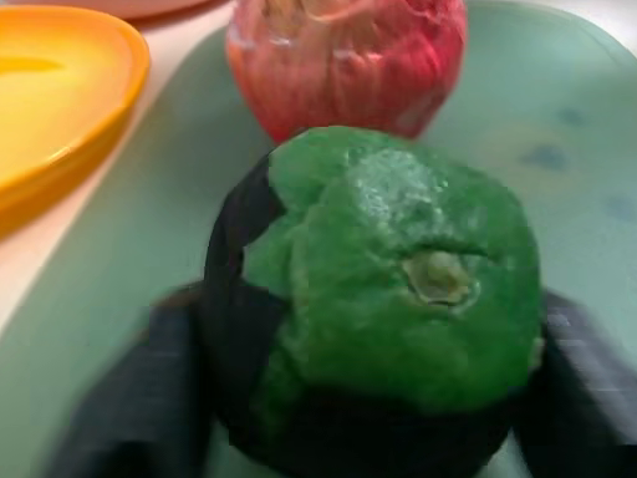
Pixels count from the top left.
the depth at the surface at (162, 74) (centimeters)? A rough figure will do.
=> About 24 cm.
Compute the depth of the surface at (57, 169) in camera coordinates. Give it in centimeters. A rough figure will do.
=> That's 17 cm.
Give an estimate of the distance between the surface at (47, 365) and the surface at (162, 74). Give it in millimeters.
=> I get 162 mm.
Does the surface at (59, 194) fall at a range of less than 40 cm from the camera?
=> yes
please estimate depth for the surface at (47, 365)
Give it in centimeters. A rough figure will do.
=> Approximately 12 cm.
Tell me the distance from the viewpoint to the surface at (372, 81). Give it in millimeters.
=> 132 mm, roughly.
